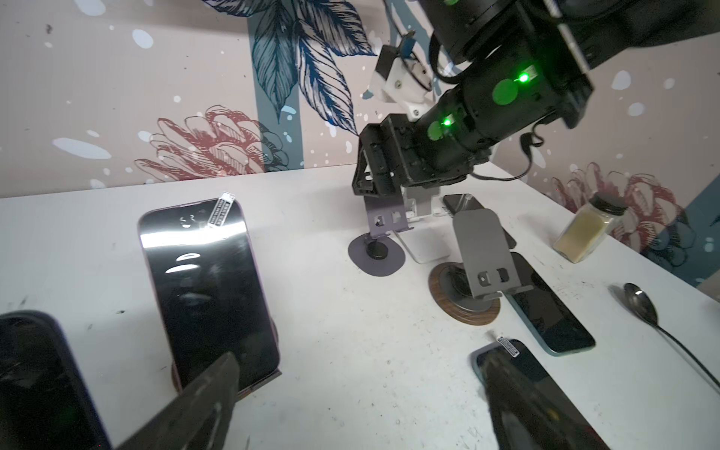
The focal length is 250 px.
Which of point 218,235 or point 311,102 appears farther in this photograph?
point 311,102

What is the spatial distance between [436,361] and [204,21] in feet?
1.845

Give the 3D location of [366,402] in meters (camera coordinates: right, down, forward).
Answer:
(0.008, 0.158, 0.233)

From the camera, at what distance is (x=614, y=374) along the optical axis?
0.283 m

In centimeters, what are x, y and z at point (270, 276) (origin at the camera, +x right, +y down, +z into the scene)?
(-11.3, 6.9, 32.8)

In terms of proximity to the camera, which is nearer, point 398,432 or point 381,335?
point 398,432

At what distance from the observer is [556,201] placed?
25.44 inches

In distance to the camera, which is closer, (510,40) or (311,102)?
(510,40)

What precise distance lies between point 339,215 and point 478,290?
0.246m

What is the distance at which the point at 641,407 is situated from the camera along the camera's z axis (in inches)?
10.25

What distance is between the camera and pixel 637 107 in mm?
486

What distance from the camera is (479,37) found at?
0.557 feet

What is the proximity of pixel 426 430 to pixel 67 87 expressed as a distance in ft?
2.066

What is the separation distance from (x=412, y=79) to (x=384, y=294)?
237 millimetres

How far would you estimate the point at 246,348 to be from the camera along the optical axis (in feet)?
0.680

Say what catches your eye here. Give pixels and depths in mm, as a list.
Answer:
- phone stand [272,375]: 212 mm

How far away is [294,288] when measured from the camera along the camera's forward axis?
0.317 meters

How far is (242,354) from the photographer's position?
0.674 ft
